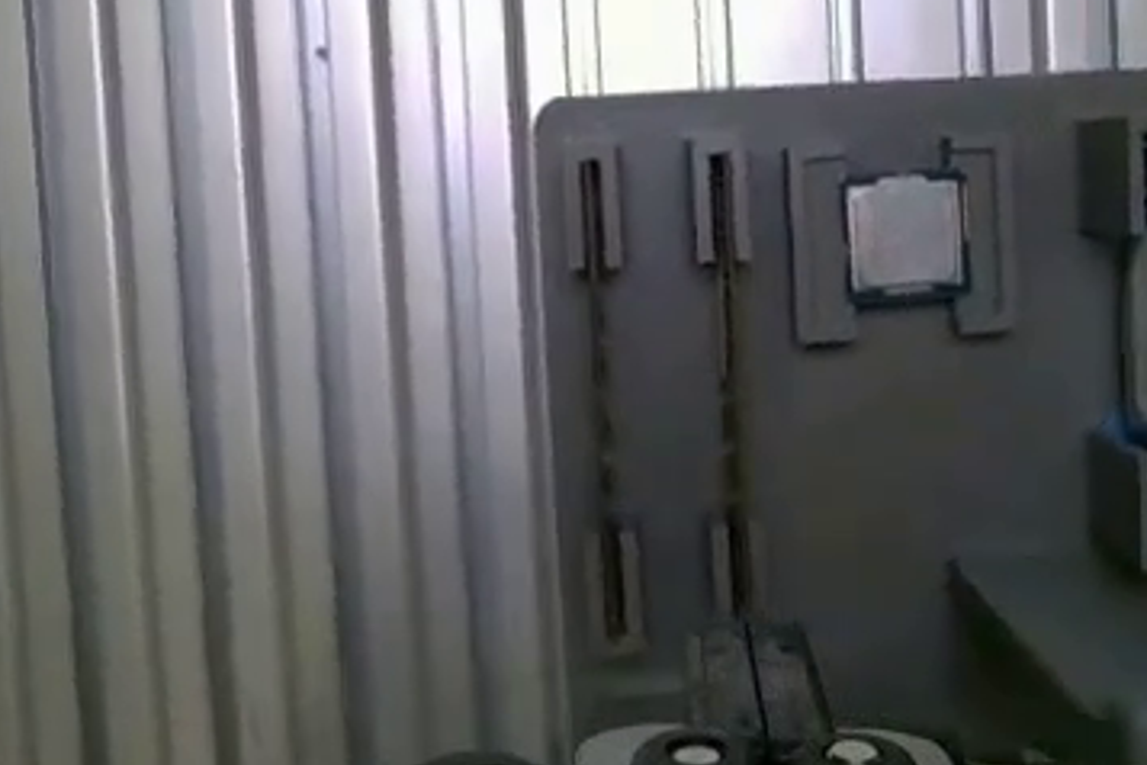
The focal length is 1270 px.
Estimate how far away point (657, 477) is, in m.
0.38
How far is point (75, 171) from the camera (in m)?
0.37
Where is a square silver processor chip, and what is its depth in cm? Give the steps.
Position in the image: (904, 220)
Edge pixels: (902, 174), (909, 296)
Size in the image = sqrt((909 - 902)^2 + (296 - 174)^2) = 122 px
Actual size ≈ 3.5 cm
Depth = focal length * actual size / size in the image = 1270 * 3.5 / 122 = 36.4 cm
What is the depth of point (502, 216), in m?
0.38
